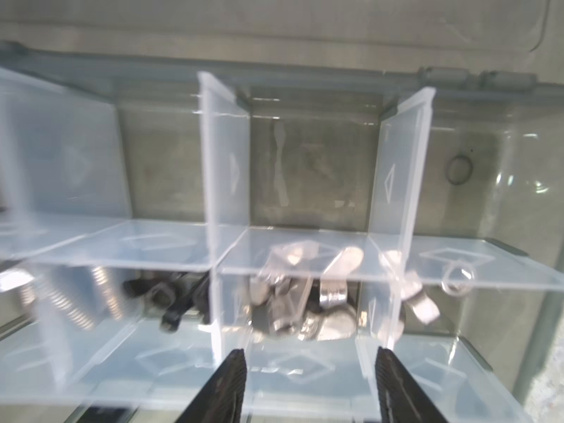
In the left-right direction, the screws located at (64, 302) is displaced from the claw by 13.0 centimetres left.
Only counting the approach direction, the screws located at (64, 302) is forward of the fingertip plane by 3.6 centimetres.
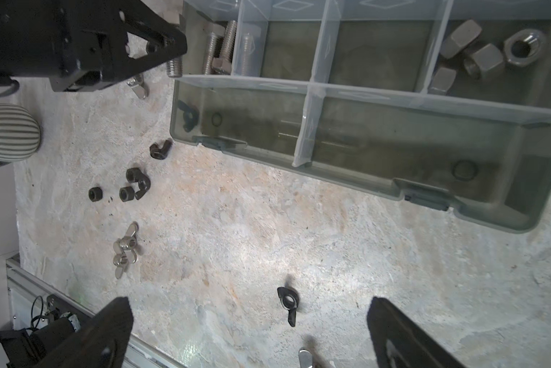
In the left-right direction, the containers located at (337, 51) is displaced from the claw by 8.6 centimetres right.
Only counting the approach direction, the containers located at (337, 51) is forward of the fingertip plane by 18.7 centimetres.
